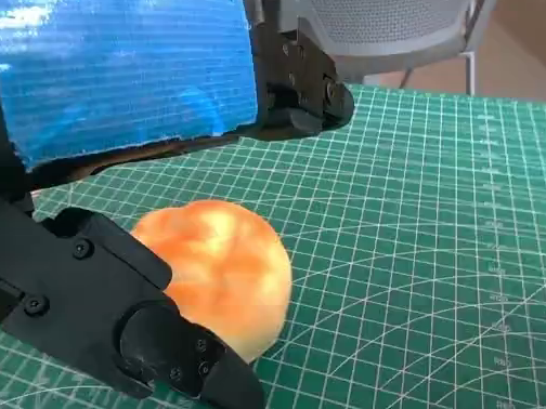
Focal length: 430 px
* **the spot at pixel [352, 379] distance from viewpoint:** 16.6 cm
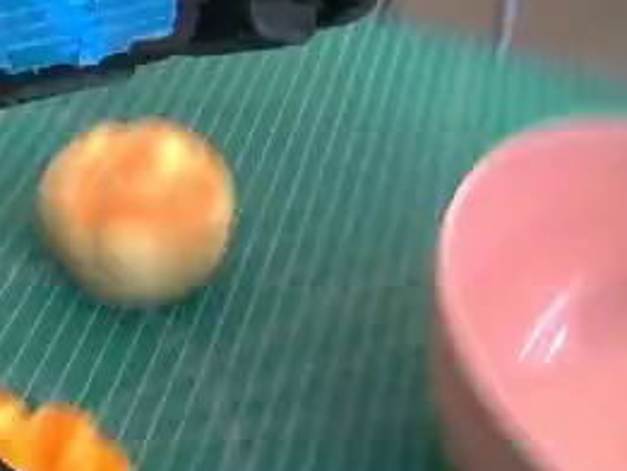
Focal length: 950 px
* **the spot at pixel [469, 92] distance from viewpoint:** 52.5 cm
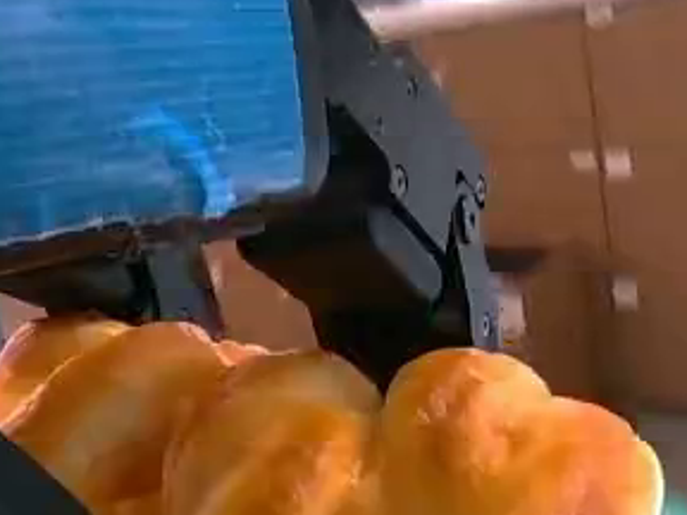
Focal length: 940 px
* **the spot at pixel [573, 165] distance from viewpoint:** 177.6 cm
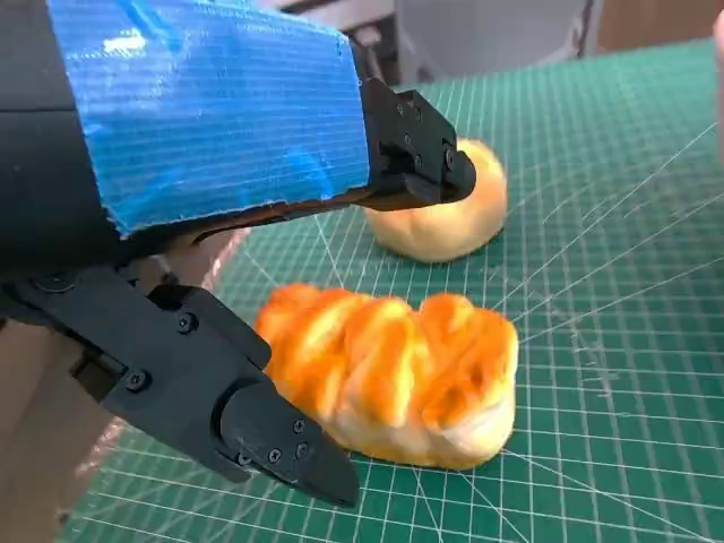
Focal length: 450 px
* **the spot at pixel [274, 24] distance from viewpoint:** 6.8 cm
